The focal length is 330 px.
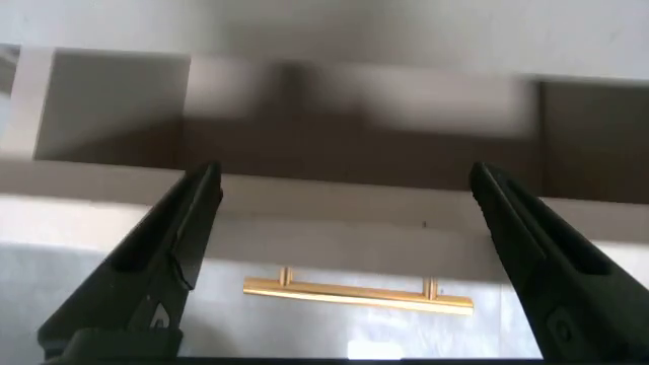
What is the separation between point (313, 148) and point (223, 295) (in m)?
0.440

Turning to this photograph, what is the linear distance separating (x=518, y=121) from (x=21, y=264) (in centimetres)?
89.1

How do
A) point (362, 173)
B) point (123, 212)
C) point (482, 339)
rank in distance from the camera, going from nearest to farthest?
1. point (123, 212)
2. point (362, 173)
3. point (482, 339)

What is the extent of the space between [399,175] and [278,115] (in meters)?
0.126

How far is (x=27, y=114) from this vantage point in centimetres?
16.8

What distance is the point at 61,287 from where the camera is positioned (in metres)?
0.652

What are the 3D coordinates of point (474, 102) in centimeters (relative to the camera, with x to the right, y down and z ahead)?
(14.0, -7.2, 30.7)

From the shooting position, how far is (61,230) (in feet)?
0.453

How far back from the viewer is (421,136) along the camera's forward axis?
308 mm

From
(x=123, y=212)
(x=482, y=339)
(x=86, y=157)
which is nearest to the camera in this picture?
(x=123, y=212)

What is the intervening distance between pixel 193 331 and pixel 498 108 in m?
0.628

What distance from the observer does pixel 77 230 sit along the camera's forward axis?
0.138 meters

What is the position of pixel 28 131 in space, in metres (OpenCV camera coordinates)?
(-0.149, -0.025, 0.167)

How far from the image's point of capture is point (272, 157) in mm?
312

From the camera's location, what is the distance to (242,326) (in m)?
0.620

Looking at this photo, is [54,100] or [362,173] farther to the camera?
[362,173]

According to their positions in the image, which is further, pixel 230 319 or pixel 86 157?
pixel 230 319

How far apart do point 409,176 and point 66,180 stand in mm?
252

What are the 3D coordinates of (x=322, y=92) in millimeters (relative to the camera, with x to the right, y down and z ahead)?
(0, -83, 312)

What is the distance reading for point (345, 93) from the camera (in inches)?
12.24

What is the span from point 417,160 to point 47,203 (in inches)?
10.50

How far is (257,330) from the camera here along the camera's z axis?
619mm

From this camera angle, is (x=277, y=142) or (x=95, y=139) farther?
(x=277, y=142)
